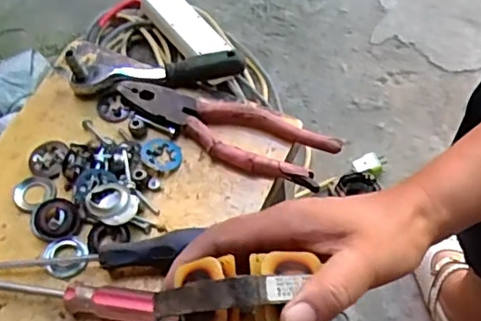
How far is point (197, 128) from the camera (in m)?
0.46
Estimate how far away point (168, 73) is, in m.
0.48
